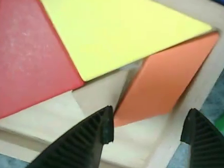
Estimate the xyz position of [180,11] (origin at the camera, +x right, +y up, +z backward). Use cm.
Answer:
(3.3, 3.5, -11.2)

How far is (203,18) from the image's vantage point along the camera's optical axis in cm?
11.2

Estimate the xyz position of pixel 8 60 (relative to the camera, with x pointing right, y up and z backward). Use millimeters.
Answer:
(-54, 12, -127)

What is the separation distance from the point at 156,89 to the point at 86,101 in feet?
0.13

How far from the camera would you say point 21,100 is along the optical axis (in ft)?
0.45

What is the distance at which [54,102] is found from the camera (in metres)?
0.14

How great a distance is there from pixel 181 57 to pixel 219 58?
0.02m

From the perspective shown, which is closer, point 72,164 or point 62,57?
point 72,164

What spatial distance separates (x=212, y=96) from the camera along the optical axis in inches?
5.39

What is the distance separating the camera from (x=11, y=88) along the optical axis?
5.25 inches

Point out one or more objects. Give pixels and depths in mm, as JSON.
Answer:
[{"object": "yellow triangle", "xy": [102, 20], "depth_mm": 116}, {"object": "red triangle", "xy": [23, 56], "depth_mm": 125}]

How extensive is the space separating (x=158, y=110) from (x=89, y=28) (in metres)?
0.06

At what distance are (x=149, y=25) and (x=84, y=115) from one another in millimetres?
65

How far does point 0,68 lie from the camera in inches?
5.07

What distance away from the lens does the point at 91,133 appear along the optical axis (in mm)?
106

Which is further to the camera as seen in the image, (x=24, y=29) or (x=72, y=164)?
(x=24, y=29)

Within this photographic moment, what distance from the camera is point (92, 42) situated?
0.396ft

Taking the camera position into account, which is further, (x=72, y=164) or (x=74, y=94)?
(x=74, y=94)
